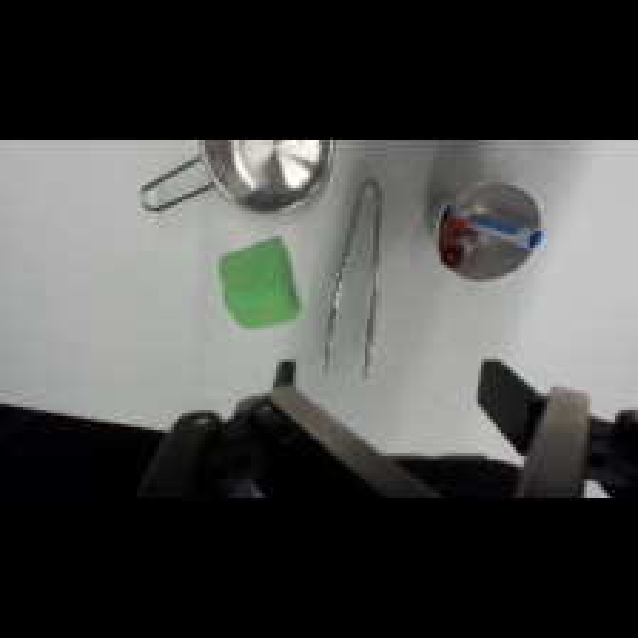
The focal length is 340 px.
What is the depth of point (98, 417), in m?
0.54
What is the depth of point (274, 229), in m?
0.42
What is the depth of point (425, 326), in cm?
45.5
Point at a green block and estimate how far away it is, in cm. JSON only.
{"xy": [260, 283], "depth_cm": 40.9}
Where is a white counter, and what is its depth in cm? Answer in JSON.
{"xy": [101, 300], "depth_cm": 47.4}
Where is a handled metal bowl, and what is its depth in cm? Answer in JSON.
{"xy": [266, 169], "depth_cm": 39.5}
